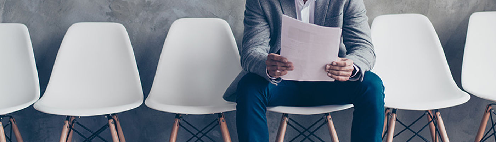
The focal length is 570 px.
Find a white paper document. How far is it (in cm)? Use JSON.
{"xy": [308, 49], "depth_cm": 209.2}
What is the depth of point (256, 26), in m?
2.540
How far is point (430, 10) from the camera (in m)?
3.192
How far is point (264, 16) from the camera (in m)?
2.572
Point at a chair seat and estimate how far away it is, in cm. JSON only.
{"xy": [83, 108], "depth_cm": 270.1}
